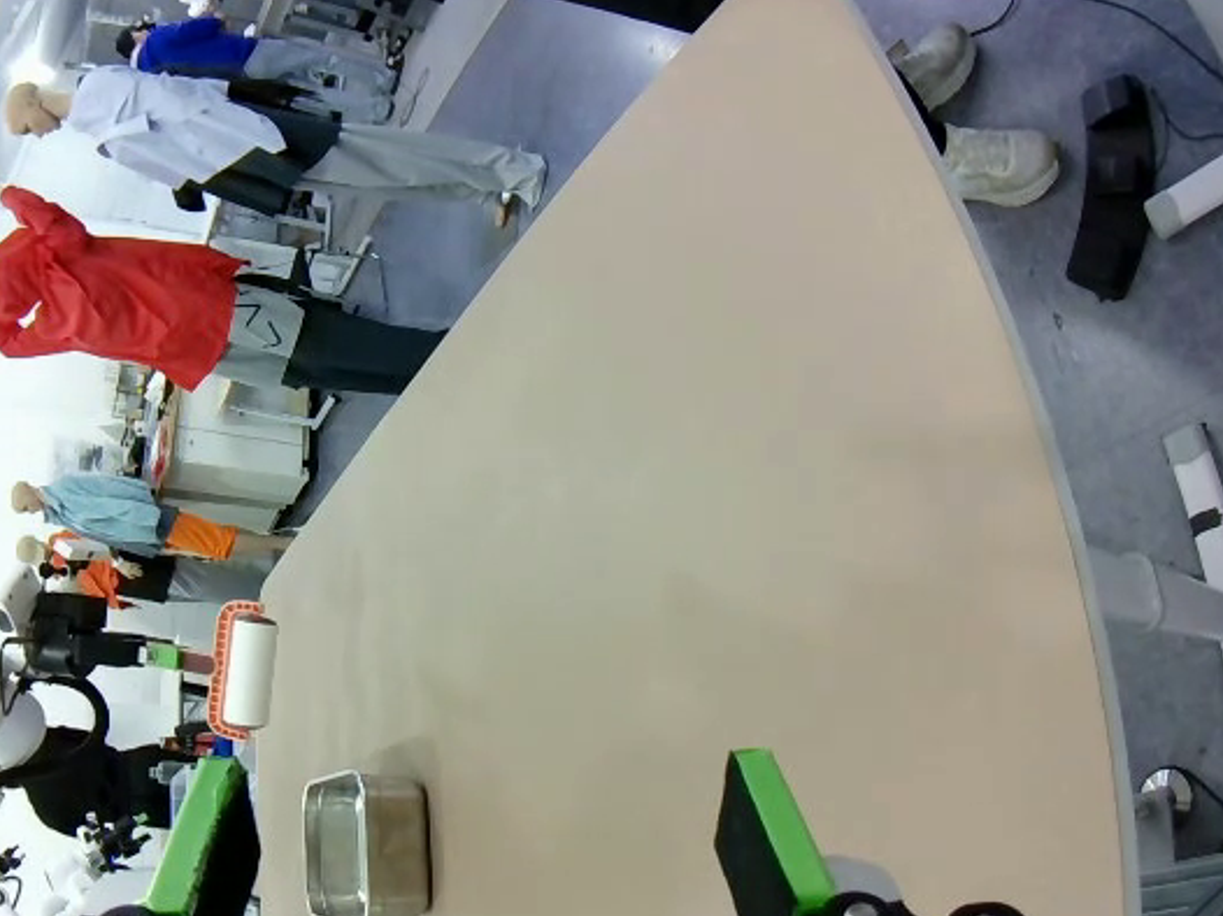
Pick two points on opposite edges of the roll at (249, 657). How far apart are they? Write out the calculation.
Actual size ≈ 10.9 cm
Endpoints: (242, 728), (254, 615)
Apparent size = √((254 − 242)² + (728 − 615)²) = 114 px
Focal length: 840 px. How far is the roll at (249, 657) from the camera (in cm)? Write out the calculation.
Distance = focal length × actual size ÷ apparent size = 840 × 10.9 ÷ 114 = 80.3 cm
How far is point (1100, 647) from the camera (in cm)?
21.1
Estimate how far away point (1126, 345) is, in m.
0.839
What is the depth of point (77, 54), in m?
3.584
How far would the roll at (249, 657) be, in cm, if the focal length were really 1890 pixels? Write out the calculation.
Distance = focal length × actual size ÷ apparent size = 1890 × 10.9 ÷ 114 = 180.7 cm
